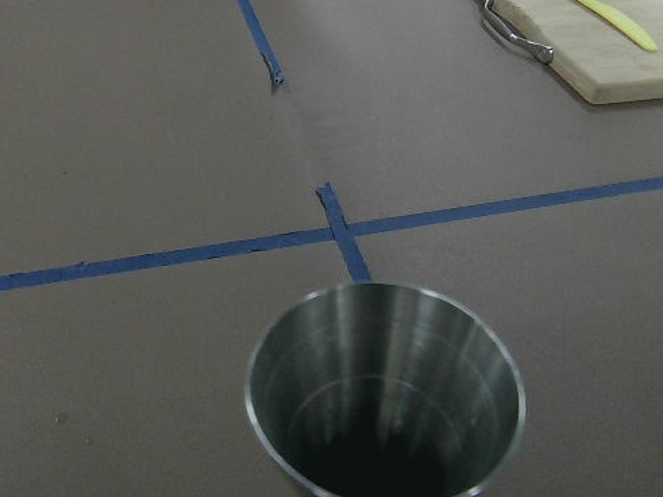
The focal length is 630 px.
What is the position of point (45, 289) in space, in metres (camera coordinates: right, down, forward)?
(-0.138, 0.020, 0.301)

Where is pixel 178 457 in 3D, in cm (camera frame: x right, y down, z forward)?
(-5.9, 8.1, 24.6)

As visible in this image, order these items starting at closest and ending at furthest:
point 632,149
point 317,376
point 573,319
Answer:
point 317,376, point 573,319, point 632,149

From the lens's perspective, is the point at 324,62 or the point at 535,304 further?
the point at 324,62

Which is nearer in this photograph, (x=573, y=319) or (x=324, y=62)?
(x=573, y=319)

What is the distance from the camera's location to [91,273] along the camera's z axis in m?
0.310

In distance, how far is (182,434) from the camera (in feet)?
0.830

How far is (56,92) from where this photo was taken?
0.423m

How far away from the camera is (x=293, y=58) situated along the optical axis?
18.66 inches

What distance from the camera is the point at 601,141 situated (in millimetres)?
419

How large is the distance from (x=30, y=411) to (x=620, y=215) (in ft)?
1.054

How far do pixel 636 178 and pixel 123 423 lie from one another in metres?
0.326

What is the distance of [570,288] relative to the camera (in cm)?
32.2

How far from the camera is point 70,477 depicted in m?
0.238

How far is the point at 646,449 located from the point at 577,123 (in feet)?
0.801

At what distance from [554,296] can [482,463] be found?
0.156m

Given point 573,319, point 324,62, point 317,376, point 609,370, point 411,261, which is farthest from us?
point 324,62

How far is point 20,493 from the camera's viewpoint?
0.762ft

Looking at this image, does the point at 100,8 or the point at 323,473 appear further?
the point at 100,8

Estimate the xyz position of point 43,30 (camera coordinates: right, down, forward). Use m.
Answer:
(-0.226, -0.172, 0.485)

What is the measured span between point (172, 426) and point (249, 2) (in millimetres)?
405

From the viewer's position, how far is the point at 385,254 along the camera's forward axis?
33.2 centimetres

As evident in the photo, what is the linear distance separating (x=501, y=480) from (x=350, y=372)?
8.7 cm
